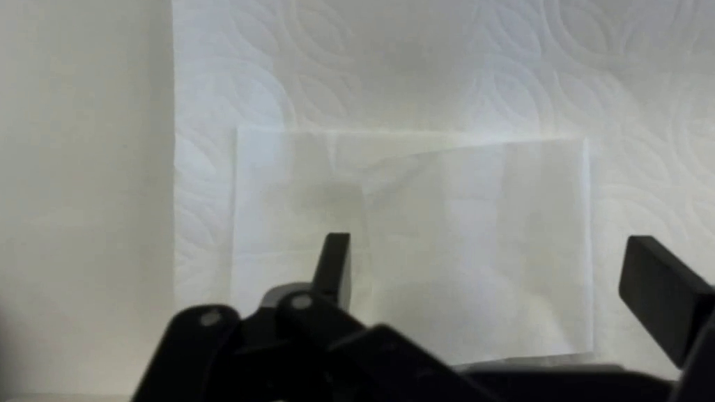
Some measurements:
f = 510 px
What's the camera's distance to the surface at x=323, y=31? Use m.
About 0.207 meters.
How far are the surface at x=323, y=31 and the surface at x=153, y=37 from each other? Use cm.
About 7.2 centimeters.
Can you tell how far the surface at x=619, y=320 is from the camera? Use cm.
About 20.1 centimeters.
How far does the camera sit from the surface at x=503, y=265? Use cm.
About 20.5 centimeters.
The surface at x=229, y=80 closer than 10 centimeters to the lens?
No.
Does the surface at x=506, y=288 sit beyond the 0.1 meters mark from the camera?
Yes.
